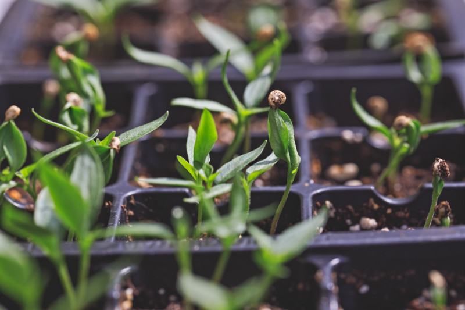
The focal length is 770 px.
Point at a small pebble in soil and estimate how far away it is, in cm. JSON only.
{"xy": [342, 171], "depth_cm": 18.8}
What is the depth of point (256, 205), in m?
0.165
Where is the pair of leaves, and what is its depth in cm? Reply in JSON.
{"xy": [283, 138], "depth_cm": 14.4}
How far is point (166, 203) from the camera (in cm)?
16.5
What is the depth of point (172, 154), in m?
0.189
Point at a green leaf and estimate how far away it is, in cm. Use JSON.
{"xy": [89, 181], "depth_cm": 13.3}
